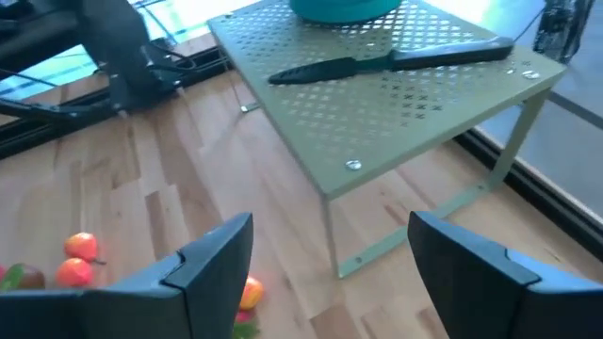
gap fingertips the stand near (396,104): 16.9 centimeters
